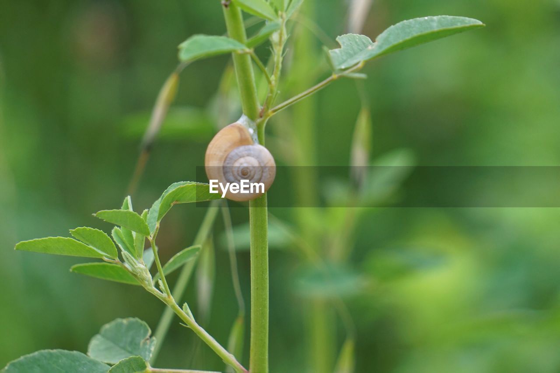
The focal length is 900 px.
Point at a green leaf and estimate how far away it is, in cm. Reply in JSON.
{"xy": [397, 38], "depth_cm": 13.7}
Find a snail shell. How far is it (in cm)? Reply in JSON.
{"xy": [239, 161], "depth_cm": 15.2}
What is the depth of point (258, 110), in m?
0.143
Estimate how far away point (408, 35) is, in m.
0.137
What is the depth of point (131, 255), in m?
0.148
